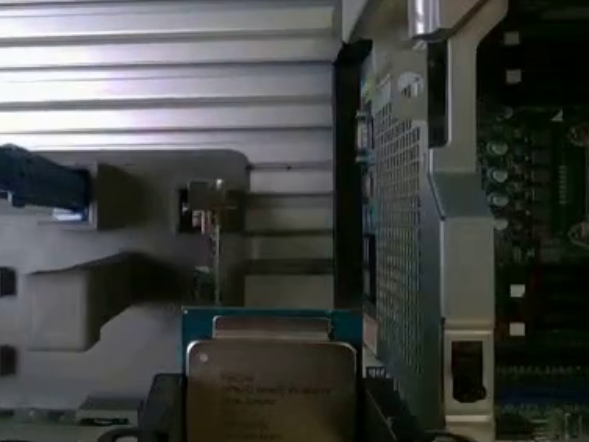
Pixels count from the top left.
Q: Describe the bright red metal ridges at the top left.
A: The ridges are silver, not red.
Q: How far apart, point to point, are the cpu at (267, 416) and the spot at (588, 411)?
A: roughly 29.0cm
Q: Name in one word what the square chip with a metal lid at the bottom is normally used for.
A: Computing
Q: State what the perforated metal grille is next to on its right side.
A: The perforated grille is next to a solid silver metal bracket.
